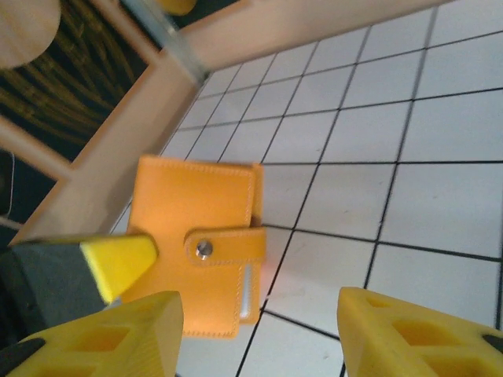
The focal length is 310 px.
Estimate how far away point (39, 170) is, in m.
0.599
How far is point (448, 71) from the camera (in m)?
0.383
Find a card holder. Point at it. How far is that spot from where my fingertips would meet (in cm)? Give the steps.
Where the fingertips would meet: at (258, 306), depth ~ 9.3 cm
Card holder: at (200, 208), depth ~ 18.8 cm
Ahead = object depth - fingertip depth = 18.8 - 9.3 = 9.5 cm
Right of the fingertips ~ -3.3 cm
Down from the fingertips ~ -2.4 cm
Distance = sqrt(ahead**2 + right**2 + down**2) = sqrt(9.5**2 + (-3.3)**2 + (-2.4)**2) = 10.3 cm
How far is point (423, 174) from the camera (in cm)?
32.4
